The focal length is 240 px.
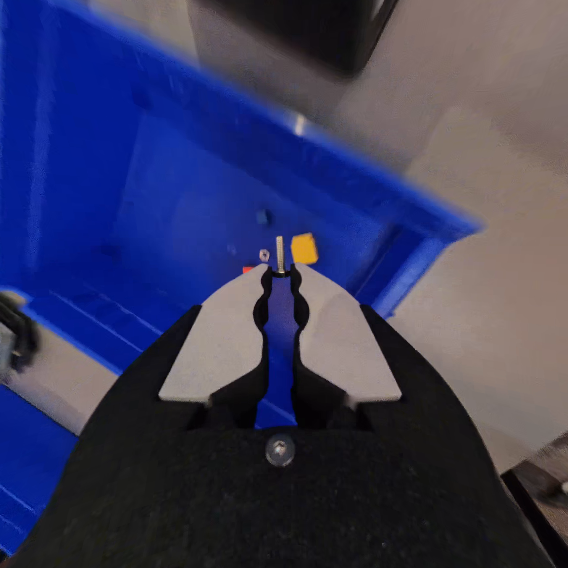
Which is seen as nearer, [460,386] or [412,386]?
[412,386]

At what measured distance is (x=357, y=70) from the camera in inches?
6.60

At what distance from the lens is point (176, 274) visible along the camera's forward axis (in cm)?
27.1

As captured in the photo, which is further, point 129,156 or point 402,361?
point 129,156

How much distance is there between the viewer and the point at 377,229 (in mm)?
209

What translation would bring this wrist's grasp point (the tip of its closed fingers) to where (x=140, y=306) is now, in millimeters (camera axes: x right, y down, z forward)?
(-149, 33, 107)

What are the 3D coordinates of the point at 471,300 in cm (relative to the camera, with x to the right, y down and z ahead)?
(16.4, 1.5, 20.9)

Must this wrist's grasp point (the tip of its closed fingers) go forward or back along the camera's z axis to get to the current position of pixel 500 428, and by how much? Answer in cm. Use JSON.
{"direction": "forward", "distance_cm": 9.0}

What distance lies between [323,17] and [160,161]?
0.183 metres

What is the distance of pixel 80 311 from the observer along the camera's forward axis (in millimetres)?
216

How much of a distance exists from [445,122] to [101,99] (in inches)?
10.61

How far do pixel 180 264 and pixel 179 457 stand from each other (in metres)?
0.245

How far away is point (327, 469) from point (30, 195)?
0.274 metres

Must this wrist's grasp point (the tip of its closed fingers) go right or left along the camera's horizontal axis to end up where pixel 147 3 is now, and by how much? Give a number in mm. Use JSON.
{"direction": "left", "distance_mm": 115}

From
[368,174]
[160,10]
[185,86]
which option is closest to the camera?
[368,174]

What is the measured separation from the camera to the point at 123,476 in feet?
0.149

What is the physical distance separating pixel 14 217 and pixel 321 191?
247 mm

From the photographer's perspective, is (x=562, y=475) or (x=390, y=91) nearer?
(x=390, y=91)

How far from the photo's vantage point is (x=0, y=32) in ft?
0.441

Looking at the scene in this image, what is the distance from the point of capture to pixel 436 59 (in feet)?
0.556

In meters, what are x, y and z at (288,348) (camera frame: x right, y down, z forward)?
(0.005, 0.071, 0.264)

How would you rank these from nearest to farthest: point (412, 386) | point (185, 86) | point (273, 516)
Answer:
point (273, 516) → point (412, 386) → point (185, 86)

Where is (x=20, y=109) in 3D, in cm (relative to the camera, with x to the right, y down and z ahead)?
(-17.4, -11.5, 15.7)

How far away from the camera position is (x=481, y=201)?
18.7 cm

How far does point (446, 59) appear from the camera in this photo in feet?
0.552

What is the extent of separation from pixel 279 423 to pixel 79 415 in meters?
0.414

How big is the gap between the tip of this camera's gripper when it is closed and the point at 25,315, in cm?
44.3
